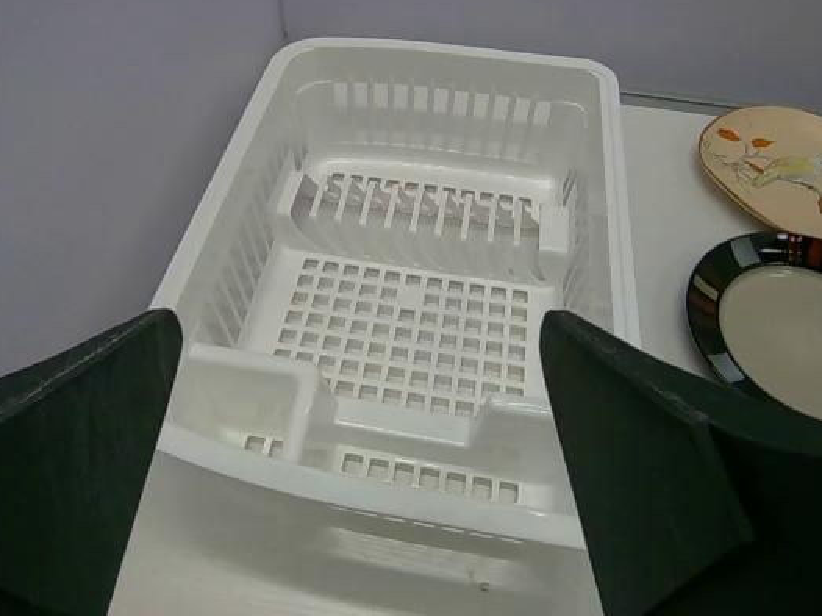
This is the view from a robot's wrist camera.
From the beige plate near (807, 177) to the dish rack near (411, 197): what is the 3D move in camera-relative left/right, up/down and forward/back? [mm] 429 millimetres to the left, 26 millimetres down and 40 millimetres back
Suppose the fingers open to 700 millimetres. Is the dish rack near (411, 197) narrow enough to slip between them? yes
